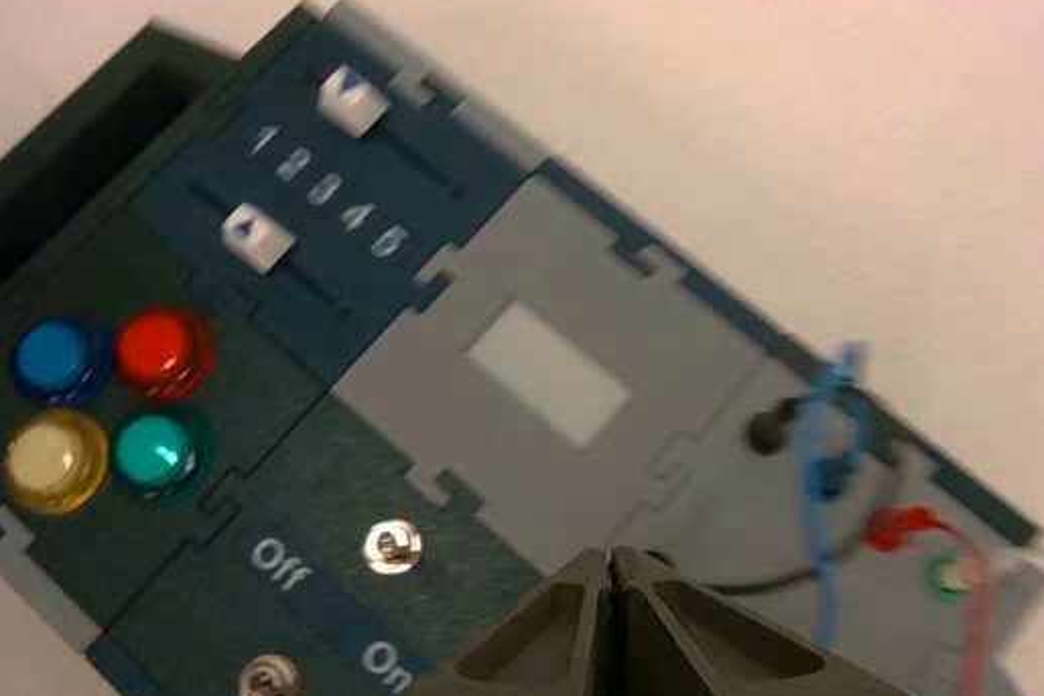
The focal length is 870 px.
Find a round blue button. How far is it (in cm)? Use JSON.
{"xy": [55, 354], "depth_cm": 27.1}
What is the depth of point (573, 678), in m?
0.09
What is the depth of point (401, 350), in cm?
28.0
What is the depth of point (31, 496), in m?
0.27
